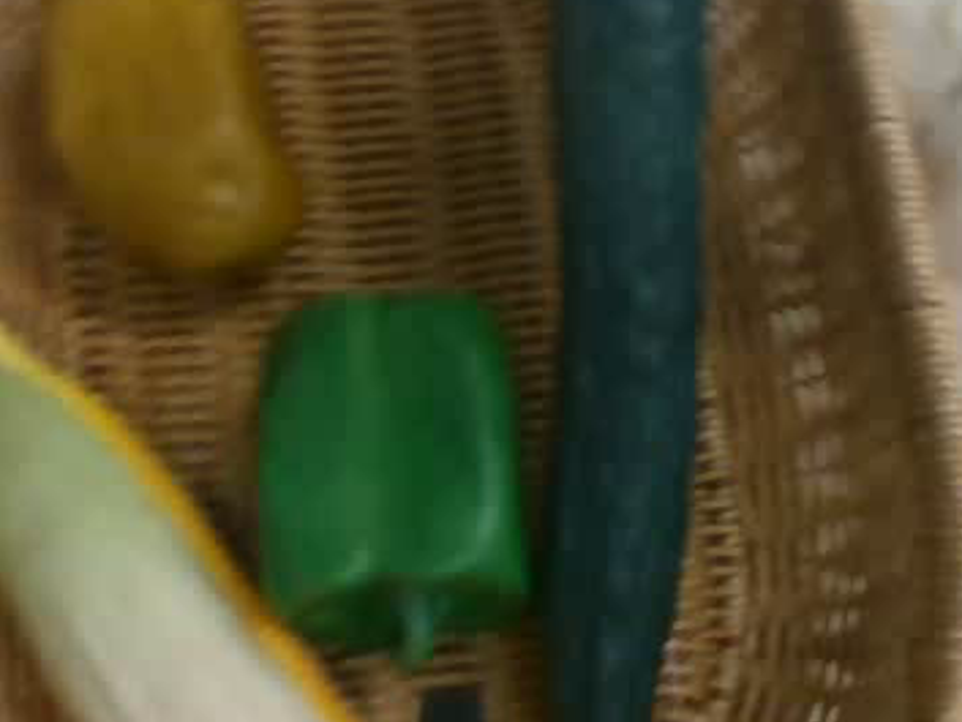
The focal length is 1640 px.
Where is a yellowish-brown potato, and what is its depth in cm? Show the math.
Location: (162, 99)
Edges: (46, 146), (259, 77)
Size in the image = sqrt((259 - 46)**2 + (146 - 77)**2) = 224 px
Real size ~ 5.6 cm
Distance = focal length * real size / size in the image = 1640 * 5.6 / 224 = 41.0 cm
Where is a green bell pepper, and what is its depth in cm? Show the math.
Location: (393, 472)
Edges: (387, 295), (397, 663)
Size in the image = sqrt((397 - 387)**2 + (663 - 295)**2) = 368 px
Real size ~ 8.9 cm
Distance = focal length * real size / size in the image = 1640 * 8.9 / 368 = 39.7 cm
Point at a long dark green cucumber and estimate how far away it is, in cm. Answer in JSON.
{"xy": [625, 309], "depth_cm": 35.4}
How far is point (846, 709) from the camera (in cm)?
37.3
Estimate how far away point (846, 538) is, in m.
0.382
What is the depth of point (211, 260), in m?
0.411
